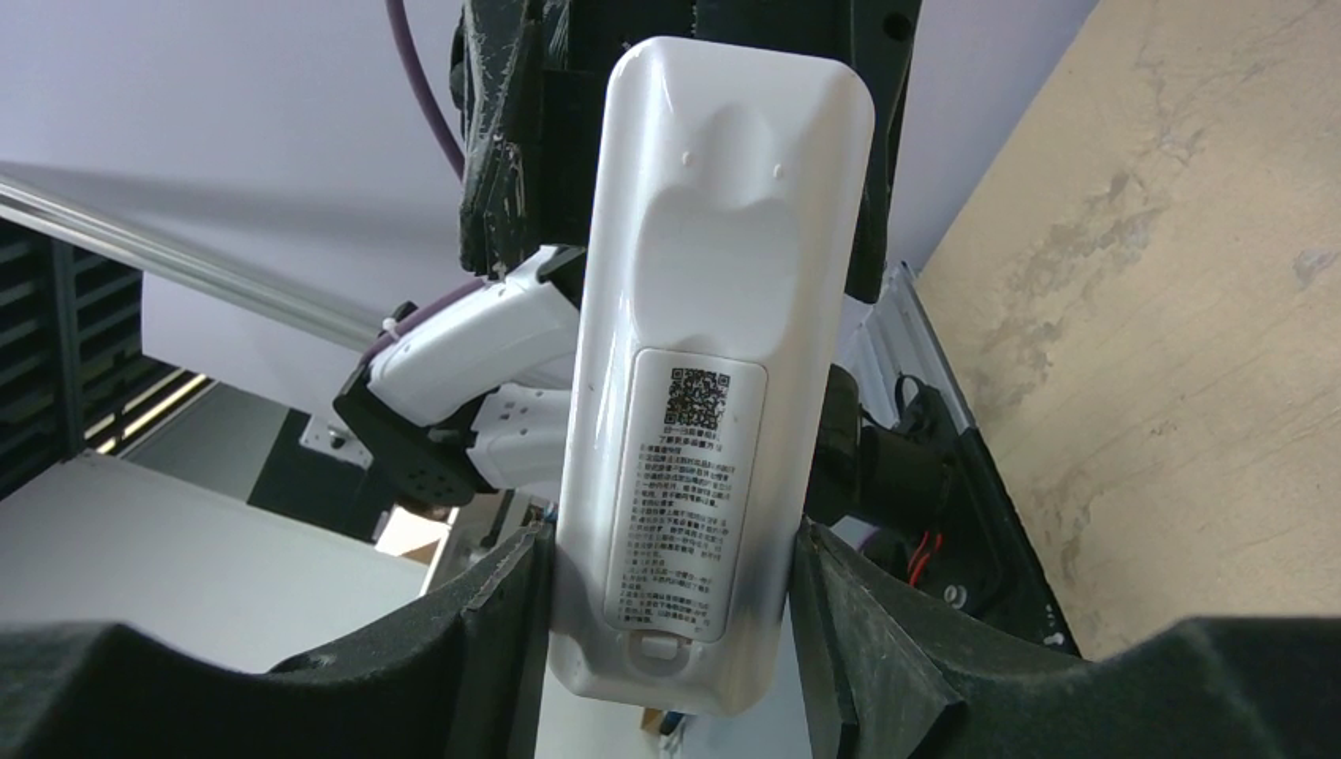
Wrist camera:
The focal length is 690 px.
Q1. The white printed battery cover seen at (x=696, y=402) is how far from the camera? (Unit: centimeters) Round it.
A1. 12 centimeters.

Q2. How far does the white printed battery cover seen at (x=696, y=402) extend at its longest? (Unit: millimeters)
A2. 51 millimeters.

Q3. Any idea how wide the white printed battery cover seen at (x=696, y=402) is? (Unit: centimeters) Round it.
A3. 2 centimeters.

